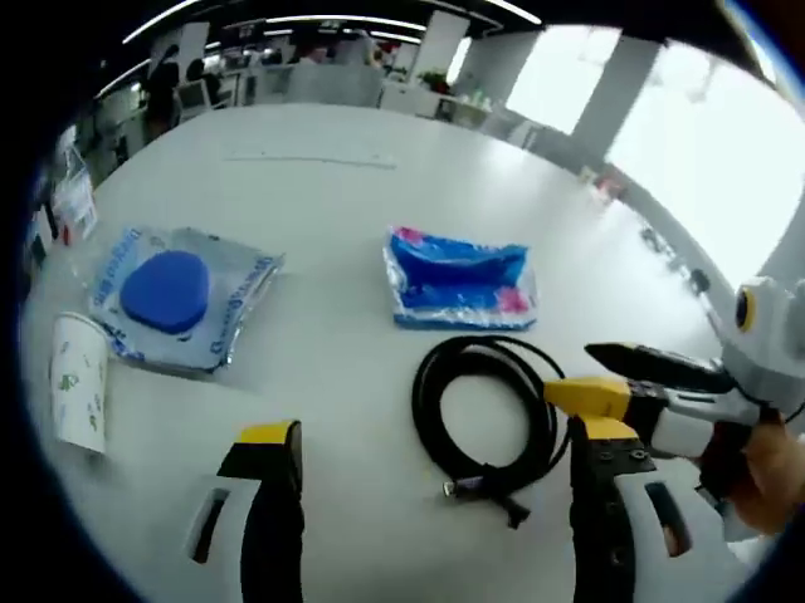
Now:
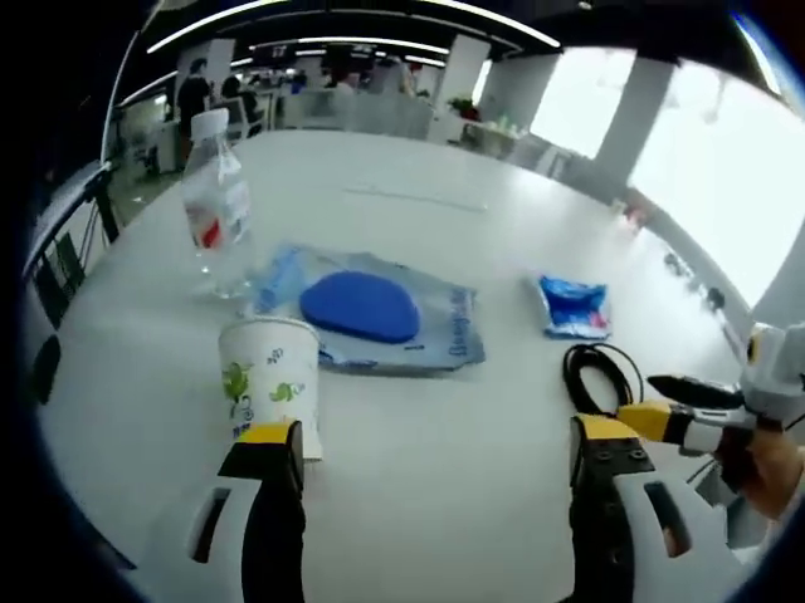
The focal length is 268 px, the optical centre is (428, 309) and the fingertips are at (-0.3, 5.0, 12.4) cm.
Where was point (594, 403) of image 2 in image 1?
[449, 436]
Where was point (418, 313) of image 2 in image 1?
[208, 295]
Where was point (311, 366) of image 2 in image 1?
[88, 359]
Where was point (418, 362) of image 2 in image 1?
[175, 358]
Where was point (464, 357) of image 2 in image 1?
[218, 356]
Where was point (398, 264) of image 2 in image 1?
[212, 235]
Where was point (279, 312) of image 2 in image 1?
[107, 302]
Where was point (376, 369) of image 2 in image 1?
[149, 363]
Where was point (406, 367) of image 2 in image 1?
[165, 363]
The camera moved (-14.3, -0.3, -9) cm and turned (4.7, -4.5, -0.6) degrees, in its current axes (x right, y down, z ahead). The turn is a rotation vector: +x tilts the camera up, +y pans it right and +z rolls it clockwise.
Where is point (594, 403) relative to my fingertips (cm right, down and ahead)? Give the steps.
In image 1: (449, 436)
Lens distortion: too large to triangulate
Depth by eye ≈ 21.5 cm
Right of the camera ≈ 16.4 cm
Down from the camera ≈ 9.4 cm
Offset = (right, down, depth) − fingertips = (16.4, 9.4, 21.5) − (-0.3, 5.0, 12.4) = (16.7, 4.4, 9.1) cm
Between the fingers? no
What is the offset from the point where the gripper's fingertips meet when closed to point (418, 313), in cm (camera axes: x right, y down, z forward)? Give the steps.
In image 1: (208, 295)
Lens distortion: too large to triangulate
Depth by eye ≈ 25.0 cm
Right of the camera = (x − centre x) × depth / focal length = (418 − 428) × 25.0 / 268 = -0.9 cm
Down from the camera = (y − centre y) × depth / focal length = (313 − 309) × 25.0 / 268 = 0.4 cm
Offset = (right, down, depth) − fingertips = (-0.9, 0.4, 25.0) − (-0.3, 5.0, 12.4) = (-0.6, -4.6, 12.6) cm
Between the fingers? no
